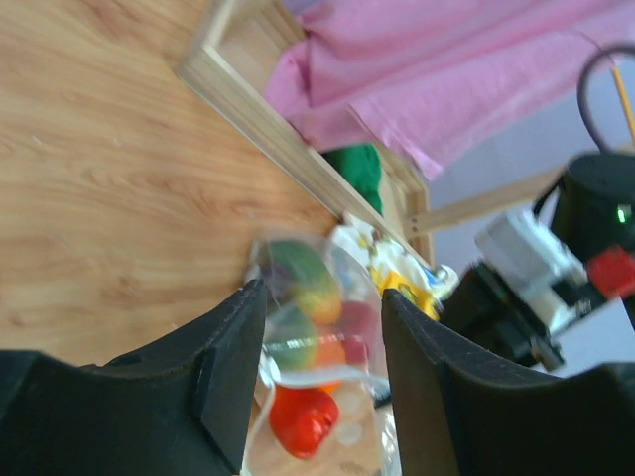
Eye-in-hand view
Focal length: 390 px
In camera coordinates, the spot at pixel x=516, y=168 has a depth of 84 cm.
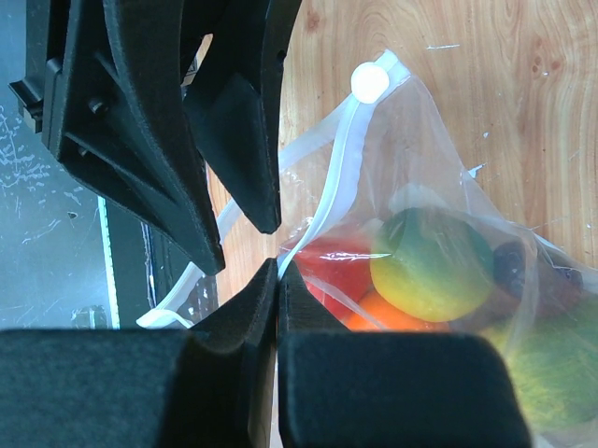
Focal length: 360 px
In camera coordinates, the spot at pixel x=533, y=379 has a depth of 21 cm.
